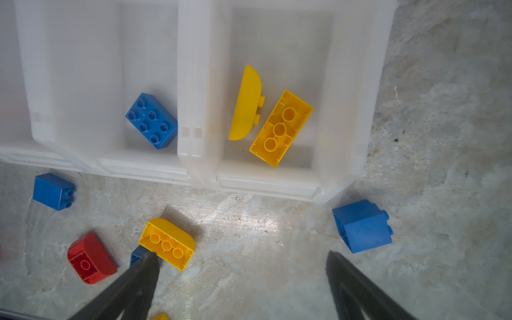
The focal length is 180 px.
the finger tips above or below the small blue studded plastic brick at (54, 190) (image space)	below
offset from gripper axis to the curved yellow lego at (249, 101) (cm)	right by 0; up by 6
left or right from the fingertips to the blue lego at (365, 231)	right
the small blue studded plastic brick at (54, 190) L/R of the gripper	left
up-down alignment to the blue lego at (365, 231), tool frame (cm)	down by 5
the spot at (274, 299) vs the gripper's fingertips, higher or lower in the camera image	lower
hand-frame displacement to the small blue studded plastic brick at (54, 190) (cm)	left by 24; down by 4; forward by 12
